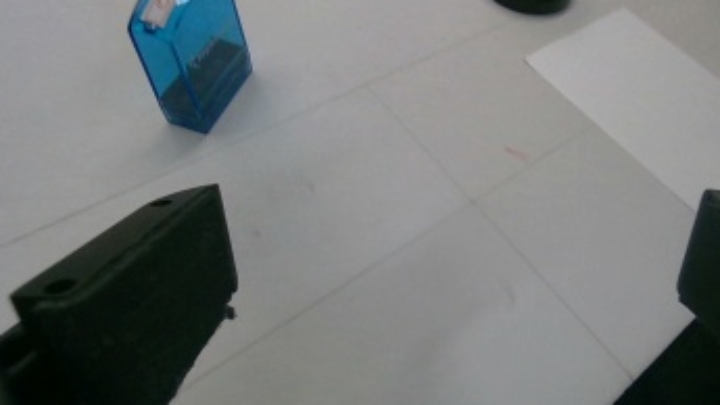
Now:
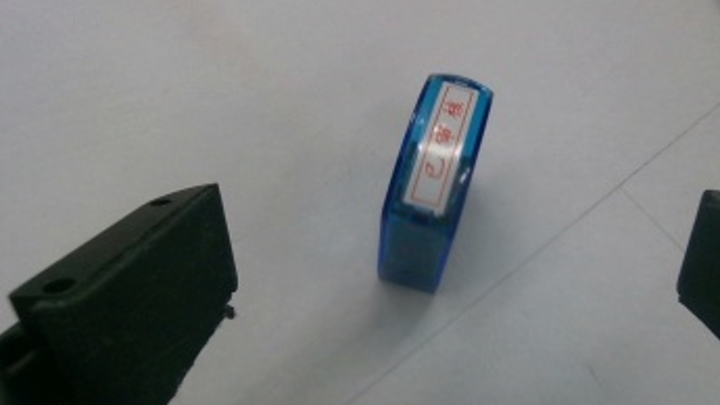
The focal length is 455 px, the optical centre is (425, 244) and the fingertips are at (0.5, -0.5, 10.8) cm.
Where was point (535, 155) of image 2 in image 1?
[307, 62]
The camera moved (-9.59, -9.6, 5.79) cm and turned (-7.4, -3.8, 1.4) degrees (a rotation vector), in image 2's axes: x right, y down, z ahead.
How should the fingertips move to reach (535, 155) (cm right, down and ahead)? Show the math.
Same point in image 1: (307, 62)
Lens distortion: small
Without the rotation = (307, 62) rotated by (7.4, 3.8, -1.4) degrees = (327, -4)
Disparity in x = 327 - 535 = -208 px
Pixels from centre = 327 - 425 = -98 px
Depth = (focal length × move right - pixels from centre × move ahead) / disparity = (455 × (-9.59) - (-98) × 5.79) / (-208) = (-4363.45 - (-567.42)) / (-208) = -3796.03 / (-208) = 18.3 cm
Right of the camera = (x - centre x) × depth / focal length = (535 - 425) × 18.3 / 455 = 4.4 cm
Down from the camera = (y - centre y) × depth / focal length = (155 - 244) × 18.3 / 455 = -3.6 cm
Offset = (right, down, depth) - fingertips = (4.4, -3.6, 18.3) - (0.5, -0.5, 10.8) = (3.9, -3.1, 7.5) cm
Would closing now pinch that exact spot? no
